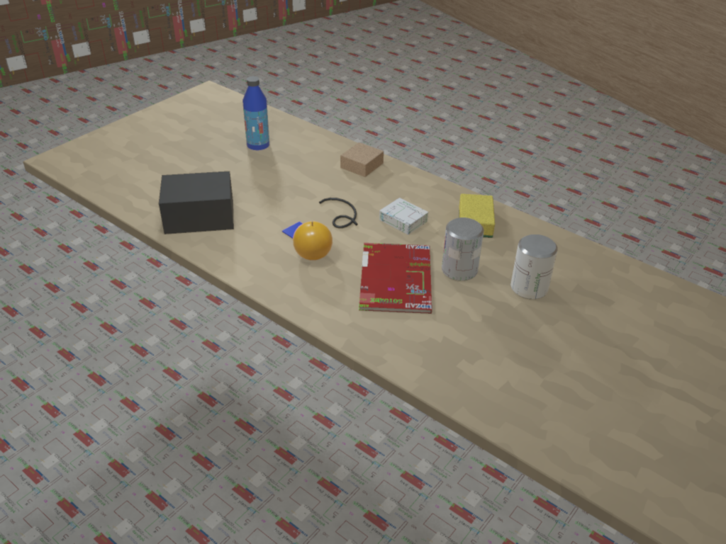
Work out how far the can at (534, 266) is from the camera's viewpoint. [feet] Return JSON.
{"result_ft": 4.6}
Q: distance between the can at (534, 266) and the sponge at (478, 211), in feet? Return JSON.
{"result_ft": 0.9}
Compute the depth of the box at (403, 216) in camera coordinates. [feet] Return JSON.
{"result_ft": 5.4}
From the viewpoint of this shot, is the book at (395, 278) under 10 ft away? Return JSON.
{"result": true}
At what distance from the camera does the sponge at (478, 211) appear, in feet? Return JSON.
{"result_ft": 5.4}
